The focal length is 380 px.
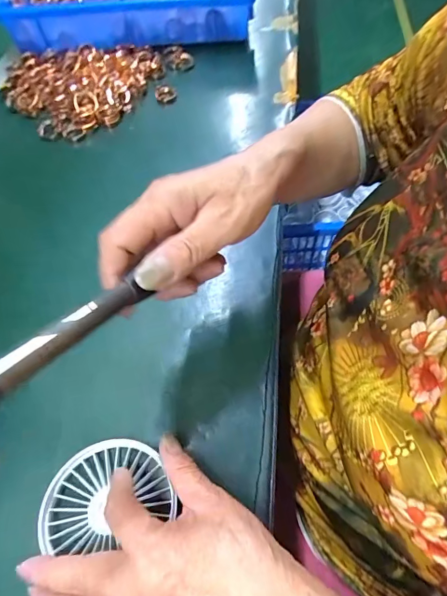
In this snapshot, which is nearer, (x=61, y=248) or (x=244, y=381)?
(x=244, y=381)

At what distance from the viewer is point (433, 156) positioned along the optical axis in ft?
0.726

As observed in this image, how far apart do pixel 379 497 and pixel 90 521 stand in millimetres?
188

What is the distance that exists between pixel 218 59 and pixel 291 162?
399 mm

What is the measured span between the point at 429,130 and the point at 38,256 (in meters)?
0.460

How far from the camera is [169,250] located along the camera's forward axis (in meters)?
0.207

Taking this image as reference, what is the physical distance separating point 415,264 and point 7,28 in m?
0.619

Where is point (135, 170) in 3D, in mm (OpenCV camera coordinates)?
(-116, -169, 517)

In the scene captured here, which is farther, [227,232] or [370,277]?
[370,277]

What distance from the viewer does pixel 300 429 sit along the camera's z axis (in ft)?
1.112

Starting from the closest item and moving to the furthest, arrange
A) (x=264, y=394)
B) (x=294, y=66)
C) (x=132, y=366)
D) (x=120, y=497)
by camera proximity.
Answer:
(x=120, y=497)
(x=264, y=394)
(x=132, y=366)
(x=294, y=66)

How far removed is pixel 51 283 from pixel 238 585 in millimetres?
442

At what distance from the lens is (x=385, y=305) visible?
0.736 feet

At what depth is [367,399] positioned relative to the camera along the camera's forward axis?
0.217m

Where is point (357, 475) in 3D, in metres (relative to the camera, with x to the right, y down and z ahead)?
(0.081, 0.107, 0.219)

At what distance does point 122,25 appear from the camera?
541 mm

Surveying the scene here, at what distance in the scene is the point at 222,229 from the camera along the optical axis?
8.26 inches

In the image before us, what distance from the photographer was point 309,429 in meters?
0.325

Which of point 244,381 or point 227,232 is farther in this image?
point 244,381

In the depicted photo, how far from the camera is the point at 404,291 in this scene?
0.215 meters

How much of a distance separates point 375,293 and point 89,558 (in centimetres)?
23.6

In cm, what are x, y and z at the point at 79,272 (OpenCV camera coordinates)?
(-20.0, -3.4, 54.1)

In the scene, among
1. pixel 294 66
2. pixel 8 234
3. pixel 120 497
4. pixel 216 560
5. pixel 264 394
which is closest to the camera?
pixel 216 560
